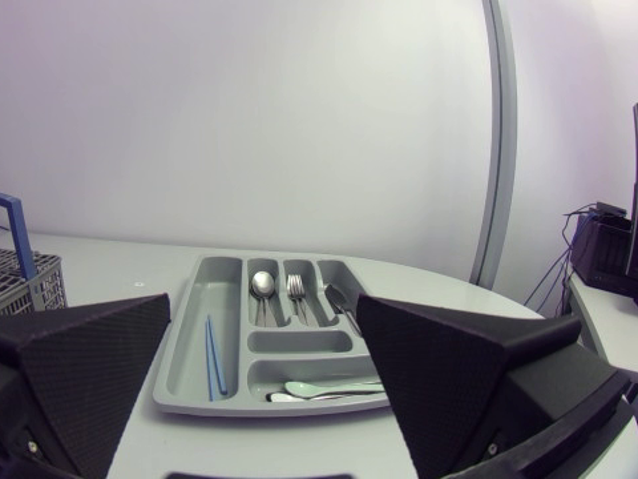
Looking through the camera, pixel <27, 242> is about 203mm away.
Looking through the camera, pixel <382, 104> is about 755mm away.
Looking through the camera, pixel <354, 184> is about 805mm away.
